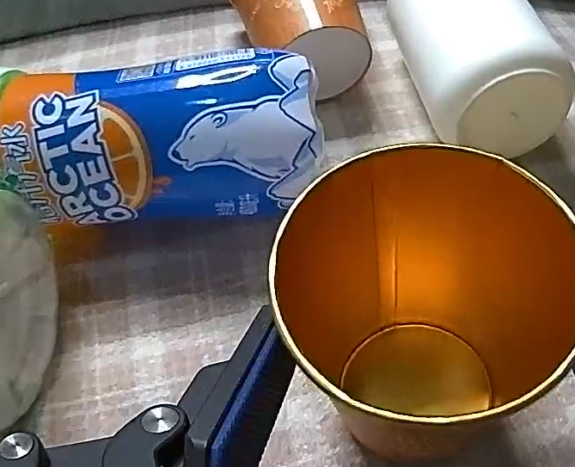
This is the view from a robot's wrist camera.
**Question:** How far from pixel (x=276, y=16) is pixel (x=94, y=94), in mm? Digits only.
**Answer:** 99

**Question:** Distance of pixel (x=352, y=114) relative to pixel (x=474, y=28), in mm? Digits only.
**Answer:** 79

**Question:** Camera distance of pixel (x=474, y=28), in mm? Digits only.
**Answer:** 204

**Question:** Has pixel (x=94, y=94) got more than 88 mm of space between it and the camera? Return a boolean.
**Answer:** true

